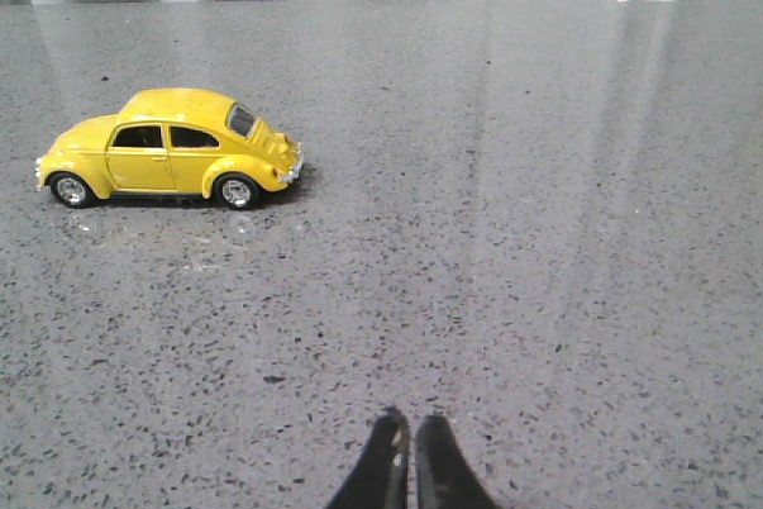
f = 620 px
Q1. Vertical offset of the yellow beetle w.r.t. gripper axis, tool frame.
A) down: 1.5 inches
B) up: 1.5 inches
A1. B)

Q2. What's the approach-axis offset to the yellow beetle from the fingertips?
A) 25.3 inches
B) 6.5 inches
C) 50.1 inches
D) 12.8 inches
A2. B)

